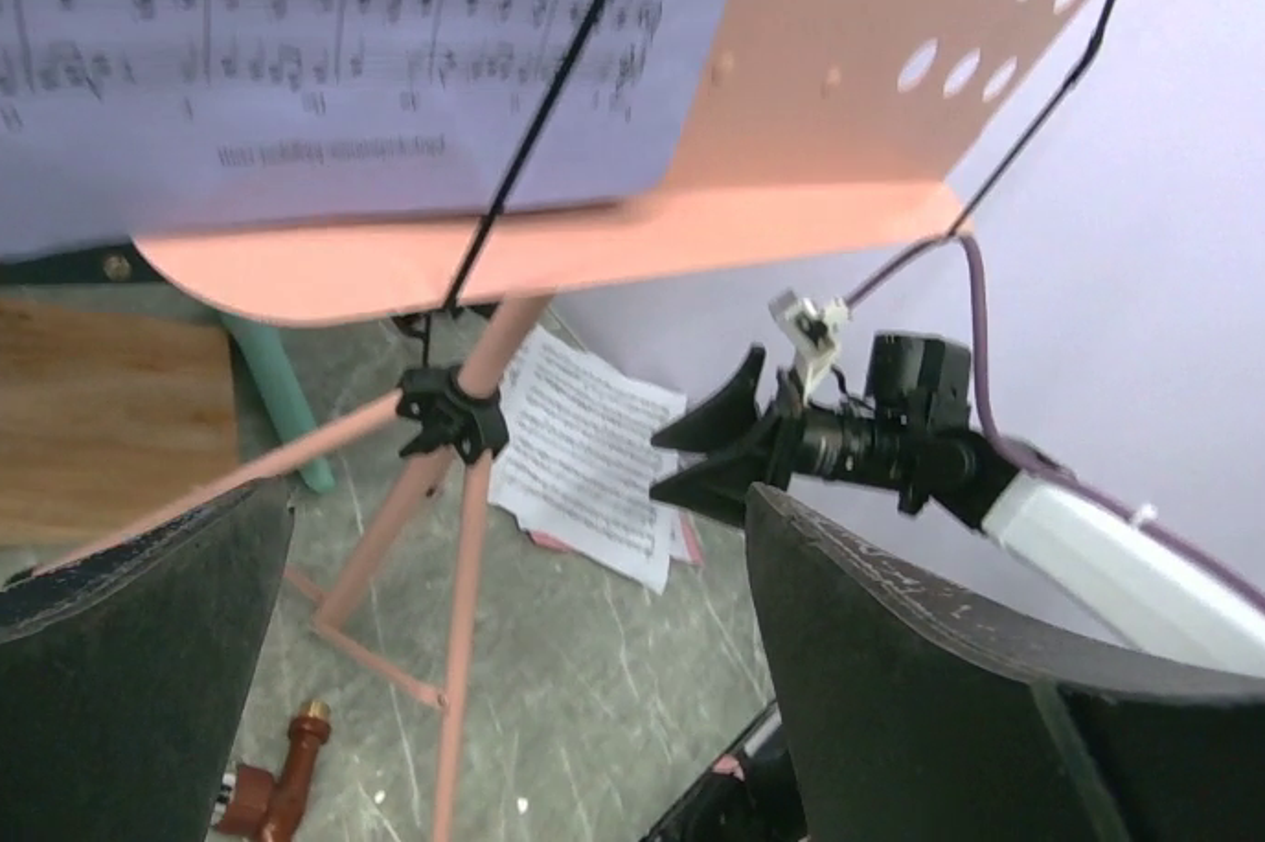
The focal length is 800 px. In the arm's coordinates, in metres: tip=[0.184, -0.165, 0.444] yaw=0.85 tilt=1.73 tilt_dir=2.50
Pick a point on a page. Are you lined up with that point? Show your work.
Page: at (30, 105)
Spot straight below the gripper: below the image
Gap right in the image ≈ -0.101 m
Gap up in the image ≈ 0.032 m
Image right, in the arm's axes = (cos(yaw), sin(yaw)) = (cos(0.85), sin(0.85)) = (0.660, 0.751)
Image up, in the arm's axes = (-sin(yaw), cos(yaw)) = (-0.751, 0.660)
Move = gap right × image right + gap up × image up = -0.101 × (0.660, 0.751) + 0.032 × (-0.751, 0.660) = (-0.091, -0.055) m
New position = tip + move = (0.184, -0.165) + (-0.091, -0.055) = (0.093, -0.220) m
Distance to move = √((-0.091)² + (-0.055)²) = 0.106 m
Lined up (within 0.02 m)? 0.106 ≥ 0.02, so no
